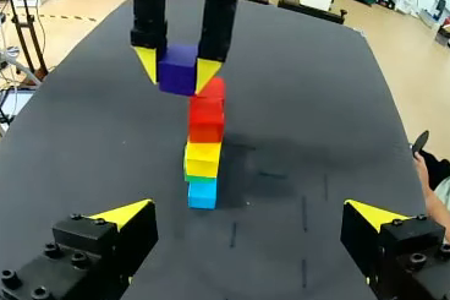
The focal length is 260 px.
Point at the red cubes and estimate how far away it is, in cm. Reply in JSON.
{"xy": [207, 113], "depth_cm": 22.3}
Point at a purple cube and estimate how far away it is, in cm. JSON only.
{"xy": [177, 69], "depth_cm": 19.3}
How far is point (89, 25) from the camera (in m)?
1.71
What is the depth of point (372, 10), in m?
3.08
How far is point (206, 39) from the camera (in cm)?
17.3
